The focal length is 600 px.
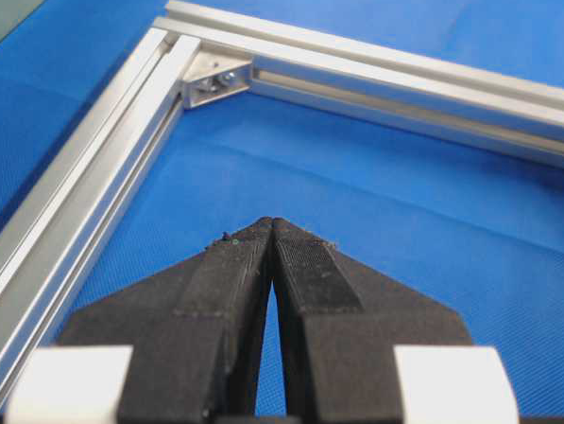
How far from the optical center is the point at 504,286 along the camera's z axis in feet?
0.89

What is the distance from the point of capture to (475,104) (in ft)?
1.01

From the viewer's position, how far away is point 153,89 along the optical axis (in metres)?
0.30

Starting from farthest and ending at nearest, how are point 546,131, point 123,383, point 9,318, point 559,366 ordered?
point 546,131 > point 559,366 > point 9,318 > point 123,383

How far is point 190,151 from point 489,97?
6.14 inches

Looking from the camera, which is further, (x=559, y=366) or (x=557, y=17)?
(x=557, y=17)

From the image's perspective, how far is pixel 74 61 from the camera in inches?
13.56

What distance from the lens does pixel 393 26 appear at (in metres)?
0.39

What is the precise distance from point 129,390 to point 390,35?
1.181 ft

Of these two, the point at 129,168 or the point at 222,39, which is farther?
the point at 222,39

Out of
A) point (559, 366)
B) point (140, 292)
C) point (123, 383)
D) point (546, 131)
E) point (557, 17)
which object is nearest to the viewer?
point (123, 383)

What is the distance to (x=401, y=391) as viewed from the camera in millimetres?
64

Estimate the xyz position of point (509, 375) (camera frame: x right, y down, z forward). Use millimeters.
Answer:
(92, 66, 245)

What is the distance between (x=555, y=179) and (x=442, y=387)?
28.5 cm

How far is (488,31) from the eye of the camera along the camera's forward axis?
0.40 metres

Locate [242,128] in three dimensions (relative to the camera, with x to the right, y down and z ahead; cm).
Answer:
(-2.1, -4.5, 32.2)

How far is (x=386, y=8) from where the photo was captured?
0.41m

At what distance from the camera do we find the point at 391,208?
295mm

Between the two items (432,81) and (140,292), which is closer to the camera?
(140,292)

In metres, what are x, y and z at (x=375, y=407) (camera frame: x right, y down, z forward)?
(0.010, 0.020, 0.062)

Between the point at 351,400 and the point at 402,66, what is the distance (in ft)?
0.92

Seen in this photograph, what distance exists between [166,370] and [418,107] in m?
0.28

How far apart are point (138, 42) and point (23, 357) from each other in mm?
211
